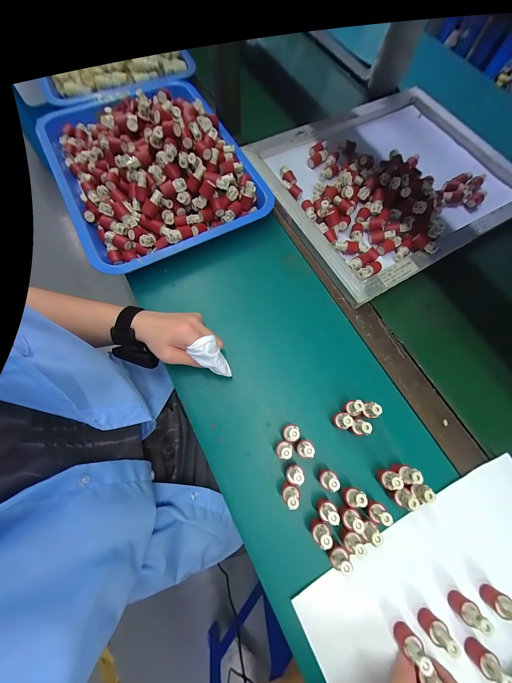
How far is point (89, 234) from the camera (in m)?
0.40
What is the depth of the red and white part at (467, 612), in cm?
27.0
